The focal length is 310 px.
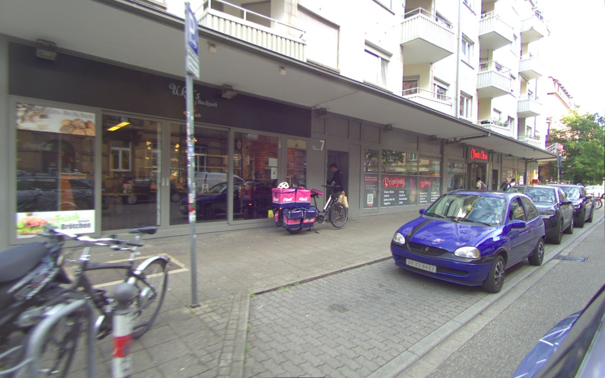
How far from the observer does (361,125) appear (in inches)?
428

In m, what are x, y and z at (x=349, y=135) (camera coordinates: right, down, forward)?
(1.70, -1.60, 10.43)

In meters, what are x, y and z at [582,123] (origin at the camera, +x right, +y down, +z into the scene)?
(41.70, -8.79, 45.92)

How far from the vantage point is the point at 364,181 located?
1107 centimetres

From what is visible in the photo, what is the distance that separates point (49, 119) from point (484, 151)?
20277mm

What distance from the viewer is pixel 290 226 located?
7514 millimetres

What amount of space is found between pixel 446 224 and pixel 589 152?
51.6m

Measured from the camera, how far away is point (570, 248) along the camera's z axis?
762cm

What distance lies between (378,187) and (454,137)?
6467 mm

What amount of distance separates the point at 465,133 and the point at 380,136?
528 cm

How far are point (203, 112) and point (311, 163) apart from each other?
3556 millimetres

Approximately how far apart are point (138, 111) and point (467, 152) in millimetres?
16662

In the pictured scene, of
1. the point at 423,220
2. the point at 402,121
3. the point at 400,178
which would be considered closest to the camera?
the point at 423,220

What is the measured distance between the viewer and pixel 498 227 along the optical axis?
4684 millimetres

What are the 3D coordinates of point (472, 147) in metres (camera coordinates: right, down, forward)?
(9.62, -2.01, 17.32)

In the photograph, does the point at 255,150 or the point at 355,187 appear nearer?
the point at 355,187

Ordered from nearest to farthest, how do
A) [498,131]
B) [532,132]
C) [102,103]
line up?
1. [102,103]
2. [498,131]
3. [532,132]

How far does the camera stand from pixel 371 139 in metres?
11.4

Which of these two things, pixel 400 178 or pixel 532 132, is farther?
pixel 532 132

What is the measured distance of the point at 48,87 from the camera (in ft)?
17.0

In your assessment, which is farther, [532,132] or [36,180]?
[532,132]

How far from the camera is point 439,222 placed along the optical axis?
512 cm

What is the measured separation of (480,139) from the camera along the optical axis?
16267 mm
